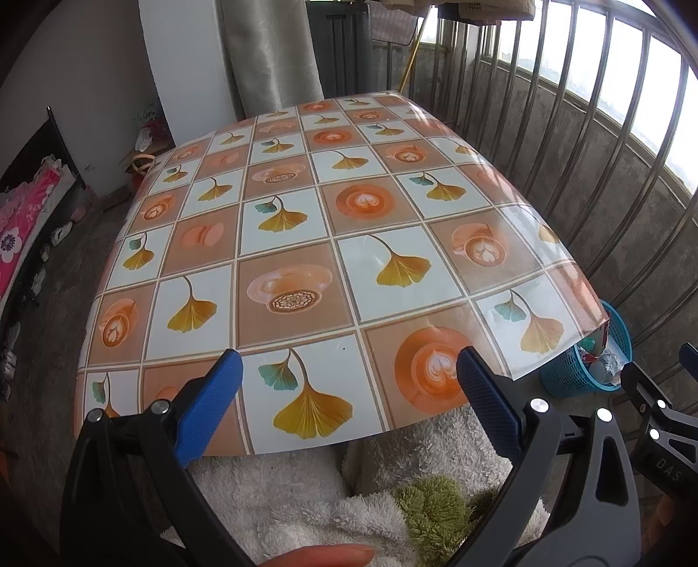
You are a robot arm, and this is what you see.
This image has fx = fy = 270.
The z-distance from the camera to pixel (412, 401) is 15.9cm.
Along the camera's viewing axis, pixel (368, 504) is 15.2cm out.
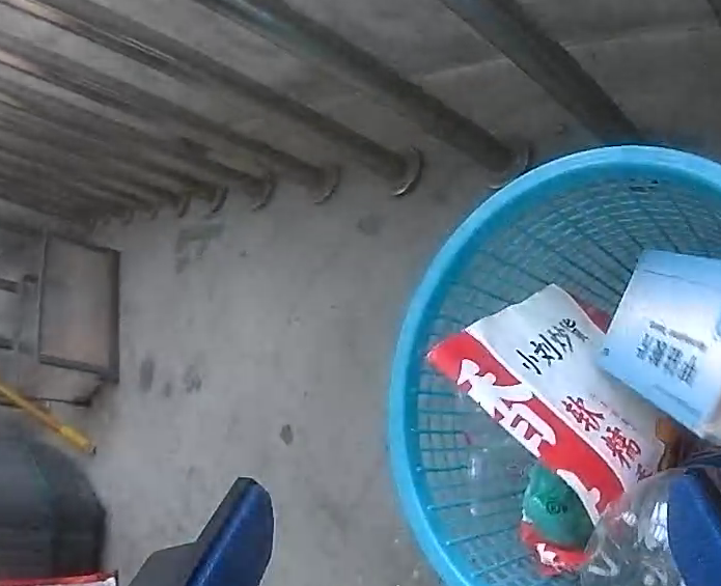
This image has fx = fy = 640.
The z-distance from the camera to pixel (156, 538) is 101.1cm.
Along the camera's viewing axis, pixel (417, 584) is 58.8cm out.
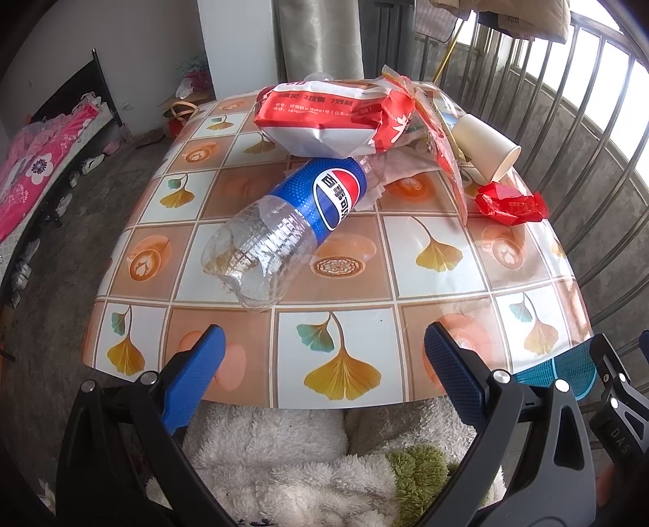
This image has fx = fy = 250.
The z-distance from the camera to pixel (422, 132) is 27.5cm.
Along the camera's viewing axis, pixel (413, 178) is 28.1cm out.
